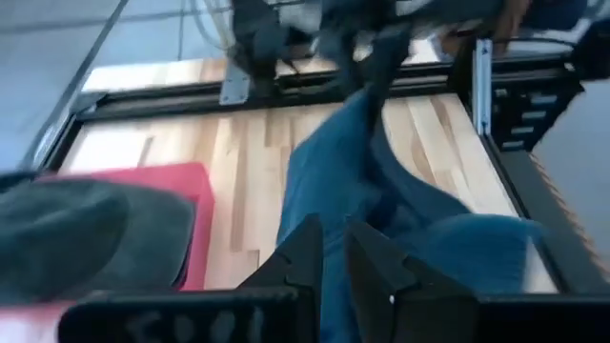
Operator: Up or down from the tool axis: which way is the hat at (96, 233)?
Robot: Down.
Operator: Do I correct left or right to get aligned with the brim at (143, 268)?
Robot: Left.
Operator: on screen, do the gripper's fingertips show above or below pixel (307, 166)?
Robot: Below.
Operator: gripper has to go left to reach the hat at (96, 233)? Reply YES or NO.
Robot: YES.
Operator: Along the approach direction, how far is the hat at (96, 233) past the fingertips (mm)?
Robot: ~204 millimeters.
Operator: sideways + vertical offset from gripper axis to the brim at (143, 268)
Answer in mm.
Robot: 206 millimeters to the left; 174 millimeters down.
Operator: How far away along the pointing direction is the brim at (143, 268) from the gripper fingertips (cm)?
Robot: ~20.7 centimeters.
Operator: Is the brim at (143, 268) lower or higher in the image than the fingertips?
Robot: Lower.
